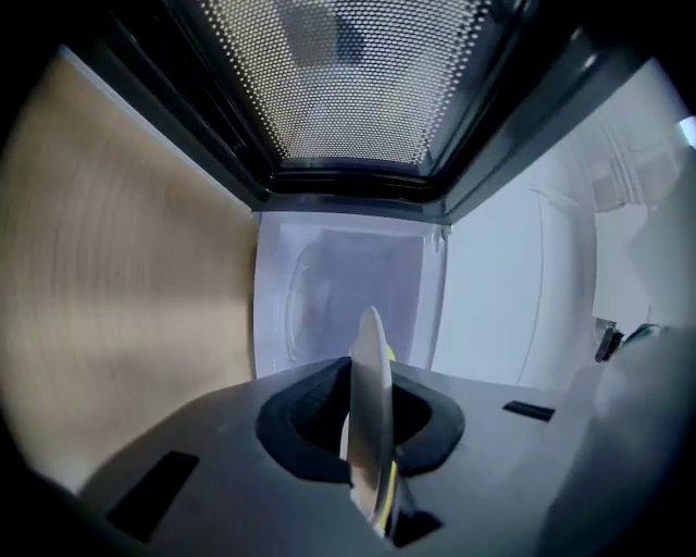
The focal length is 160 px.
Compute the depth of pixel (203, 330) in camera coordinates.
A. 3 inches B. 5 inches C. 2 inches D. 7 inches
B.
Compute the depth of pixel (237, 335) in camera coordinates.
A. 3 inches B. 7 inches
B.
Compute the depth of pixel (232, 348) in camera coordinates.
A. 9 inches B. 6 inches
B.
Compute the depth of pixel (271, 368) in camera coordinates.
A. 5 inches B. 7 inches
B.
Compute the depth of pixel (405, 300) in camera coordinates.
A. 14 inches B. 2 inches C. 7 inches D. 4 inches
C.
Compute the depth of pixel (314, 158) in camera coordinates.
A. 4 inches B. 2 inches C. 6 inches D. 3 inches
A.
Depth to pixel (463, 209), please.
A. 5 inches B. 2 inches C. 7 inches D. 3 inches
A.
